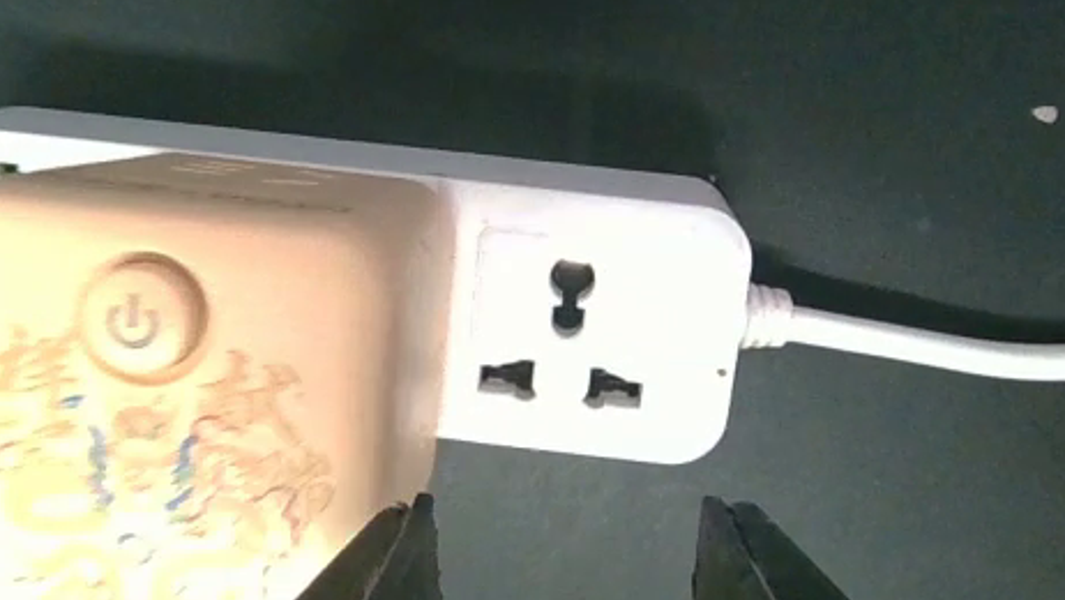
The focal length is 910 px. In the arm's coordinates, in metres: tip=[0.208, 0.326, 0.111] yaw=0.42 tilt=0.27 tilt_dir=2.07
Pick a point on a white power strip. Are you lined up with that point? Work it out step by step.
White power strip: pixel (637, 259)
Going straight down, the gripper lands at: (572, 358)
Error right in the picture: about 0.011 m
Error up in the picture: about 0.018 m
Picture right, in the arm's axes = (cos(yaw), sin(yaw)) = (cos(0.42), sin(0.42)) = (0.913, 0.408)
Picture up, in the arm's axes = (-sin(yaw), cos(yaw)) = (-0.408, 0.913)
Move = error right * picture right + error up * picture up = 0.011 * (0.913, 0.408) + 0.018 * (-0.408, 0.913) = (0.003, 0.021) m
Target = tip + move = (0.208, 0.326) + (0.003, 0.021) = (0.211, 0.347) m
Distance to move = sqrt(0.003^2 + 0.021^2) = 0.021 m
Lined up (within 0.02 m)? 0.021 >= 0.02, so no
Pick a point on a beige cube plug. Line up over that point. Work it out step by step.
Beige cube plug: pixel (183, 384)
Going straight down, the gripper lands at: (572, 358)
Error right in the picture: about -0.044 m
Error up in the picture: about 0.015 m, after correcting for the viewing angle (in raw pixels, the point is below the landing spot)
Picture right, in the arm's axes = (cos(yaw), sin(yaw)) = (cos(0.42), sin(0.42)) = (0.913, 0.408)
Picture up, in the arm's axes = (-sin(yaw), cos(yaw)) = (-0.408, 0.913)
Move = error right * picture right + error up * picture up = -0.044 * (0.913, 0.408) + 0.015 * (-0.408, 0.913) = (-0.046, -0.004) m
Target = tip + move = (0.208, 0.326) + (-0.046, -0.004) = (0.162, 0.322) m
Distance to move = sqrt((-0.046)^2 + (-0.004)^2) = 0.046 m
Lined up to begin with (within 0.02 m)? 0.046 >= 0.02, so no
